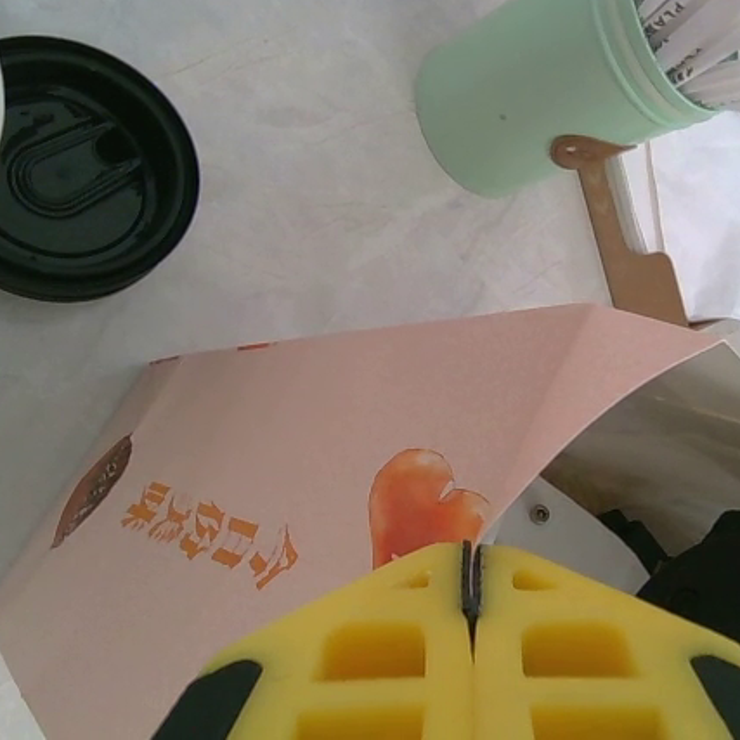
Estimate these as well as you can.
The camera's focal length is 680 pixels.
**Question:** After mirroring the image left-to-right, is the mint mug on the right or left side?
**Answer:** left

**Question:** An instruction says 'move ___ from the loose lid to reach the mint mug' in the camera's view. Which word would make it wrong, left or right?
**Answer:** left

**Question:** Compared with the spot now at the image centre, does the loose lid slip out of the picture later or earlier when the camera turns right?
**Answer:** earlier

